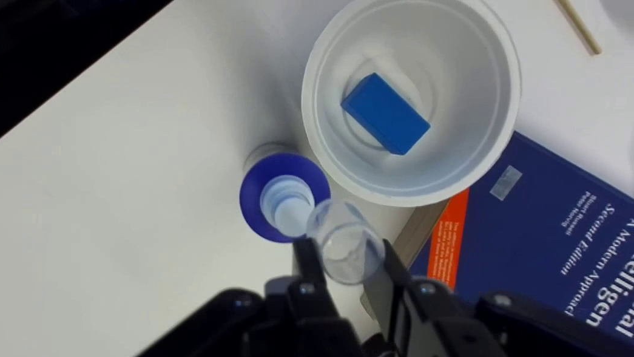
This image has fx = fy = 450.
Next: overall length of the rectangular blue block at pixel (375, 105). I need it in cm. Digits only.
6.5
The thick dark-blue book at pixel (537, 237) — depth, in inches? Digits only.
14.3
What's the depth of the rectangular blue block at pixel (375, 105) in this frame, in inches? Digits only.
13.9
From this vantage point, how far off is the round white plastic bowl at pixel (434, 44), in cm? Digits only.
35.2
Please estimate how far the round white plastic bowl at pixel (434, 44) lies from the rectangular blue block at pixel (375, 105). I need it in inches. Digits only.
2.6
